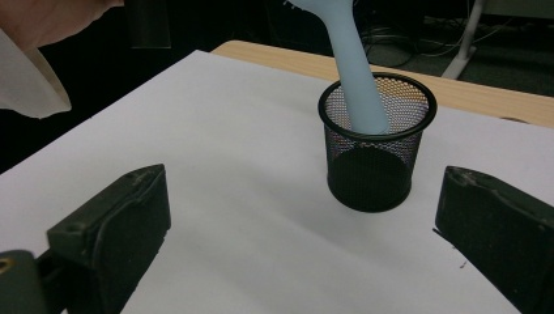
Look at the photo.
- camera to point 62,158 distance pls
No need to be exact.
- 0.41 metres from the camera.
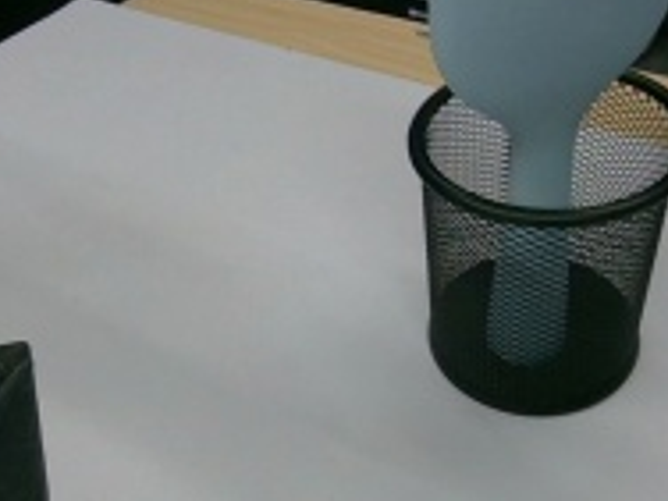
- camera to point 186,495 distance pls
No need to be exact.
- 0.28 metres from the camera.
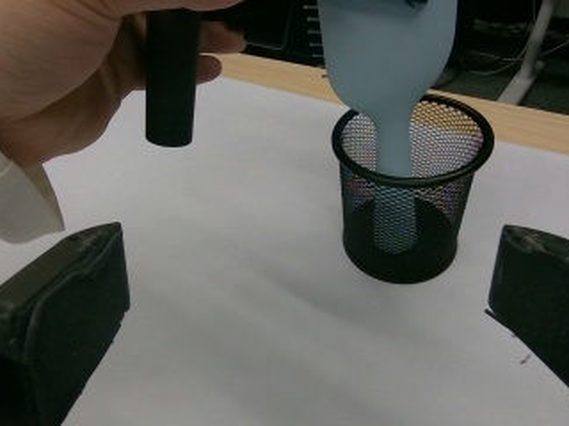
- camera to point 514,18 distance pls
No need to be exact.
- 1.72 metres from the camera.
